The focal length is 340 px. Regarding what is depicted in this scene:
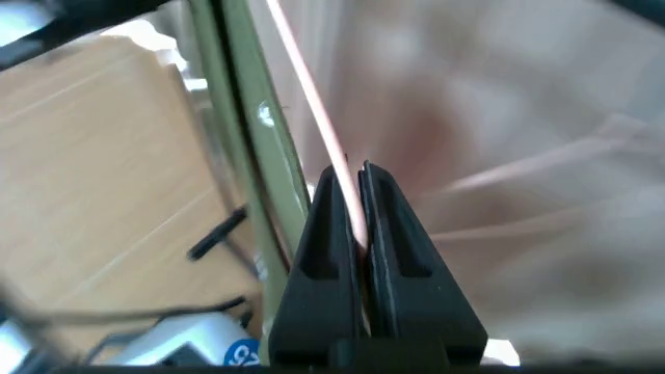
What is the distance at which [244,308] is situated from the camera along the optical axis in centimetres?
104.9

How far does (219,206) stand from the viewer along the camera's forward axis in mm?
1188

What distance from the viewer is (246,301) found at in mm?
1067

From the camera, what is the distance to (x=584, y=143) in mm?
414

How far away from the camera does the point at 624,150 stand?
1.280ft

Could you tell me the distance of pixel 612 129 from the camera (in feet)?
1.25
